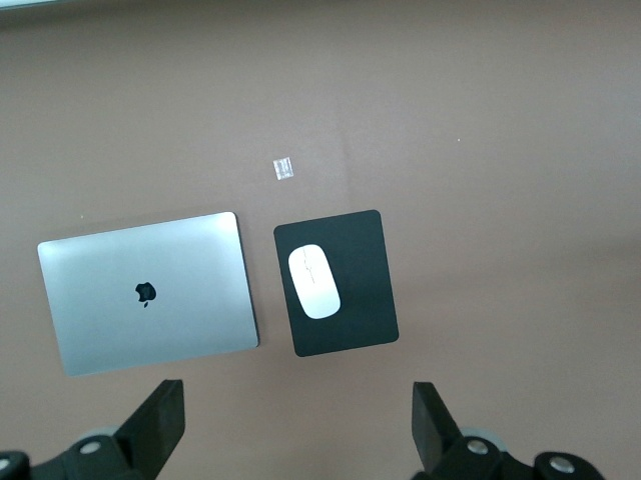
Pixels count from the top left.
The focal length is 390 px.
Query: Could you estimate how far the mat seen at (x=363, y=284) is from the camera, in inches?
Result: The depth is 23 inches.
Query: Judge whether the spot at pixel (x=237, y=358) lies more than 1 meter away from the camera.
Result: No
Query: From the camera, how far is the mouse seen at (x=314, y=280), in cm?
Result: It's about 59 centimeters away.
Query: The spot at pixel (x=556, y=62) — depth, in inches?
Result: Looks like 22 inches.
